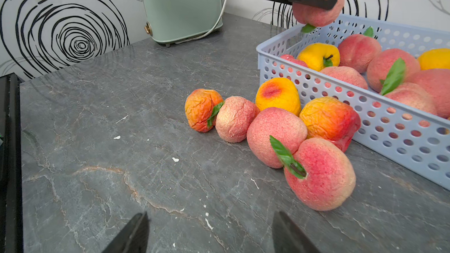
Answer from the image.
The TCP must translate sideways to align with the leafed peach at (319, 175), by 11cm to the right.
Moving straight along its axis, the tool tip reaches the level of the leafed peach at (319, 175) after 8cm.
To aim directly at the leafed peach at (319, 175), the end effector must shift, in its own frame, down.
